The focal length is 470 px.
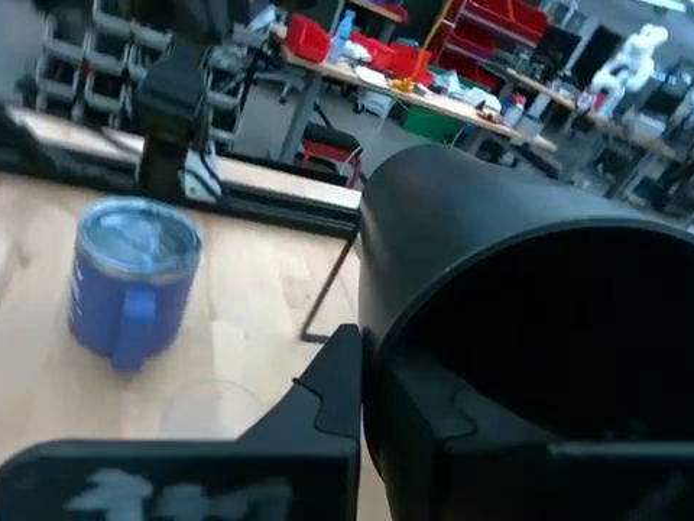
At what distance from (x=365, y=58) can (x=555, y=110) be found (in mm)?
1929

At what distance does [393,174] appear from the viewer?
6.55 inches

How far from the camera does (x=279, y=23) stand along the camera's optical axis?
2.198 metres

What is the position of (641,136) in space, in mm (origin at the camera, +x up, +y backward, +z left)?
(873, -3422, -2068)

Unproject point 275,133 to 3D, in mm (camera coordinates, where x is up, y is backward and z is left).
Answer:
(843, -3097, 485)

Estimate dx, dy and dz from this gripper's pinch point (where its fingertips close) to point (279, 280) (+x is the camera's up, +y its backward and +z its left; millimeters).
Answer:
(-5, -468, 88)

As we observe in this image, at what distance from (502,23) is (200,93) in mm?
4806

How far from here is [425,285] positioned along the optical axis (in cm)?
8.3

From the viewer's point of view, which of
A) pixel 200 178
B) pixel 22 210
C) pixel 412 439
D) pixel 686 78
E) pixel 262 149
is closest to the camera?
pixel 412 439

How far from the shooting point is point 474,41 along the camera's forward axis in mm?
4657

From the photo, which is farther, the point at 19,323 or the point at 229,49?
the point at 229,49

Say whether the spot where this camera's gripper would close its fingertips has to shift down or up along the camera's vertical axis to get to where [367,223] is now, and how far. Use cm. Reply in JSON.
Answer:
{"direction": "up", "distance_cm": 3.1}

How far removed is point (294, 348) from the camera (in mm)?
493

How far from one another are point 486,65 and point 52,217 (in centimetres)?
444.3

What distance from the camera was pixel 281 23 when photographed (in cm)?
219.2

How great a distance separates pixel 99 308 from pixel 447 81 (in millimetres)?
2772

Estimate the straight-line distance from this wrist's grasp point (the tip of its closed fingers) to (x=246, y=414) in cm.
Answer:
32.8

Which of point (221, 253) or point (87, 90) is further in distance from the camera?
point (87, 90)

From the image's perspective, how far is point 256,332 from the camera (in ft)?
1.604

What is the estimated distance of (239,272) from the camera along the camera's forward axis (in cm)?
55.5

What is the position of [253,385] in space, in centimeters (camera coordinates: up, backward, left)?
(-11.7, -43.2, 8.8)

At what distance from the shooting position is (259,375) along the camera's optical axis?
444 millimetres

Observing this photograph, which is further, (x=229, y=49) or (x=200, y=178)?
(x=229, y=49)

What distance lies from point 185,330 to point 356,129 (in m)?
3.528

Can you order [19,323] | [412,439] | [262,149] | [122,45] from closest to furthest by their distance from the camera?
1. [412,439]
2. [19,323]
3. [122,45]
4. [262,149]

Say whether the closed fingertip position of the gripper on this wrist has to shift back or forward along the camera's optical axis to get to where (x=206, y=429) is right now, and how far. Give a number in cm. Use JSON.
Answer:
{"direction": "forward", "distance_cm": 26.6}

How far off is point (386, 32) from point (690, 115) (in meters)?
2.777
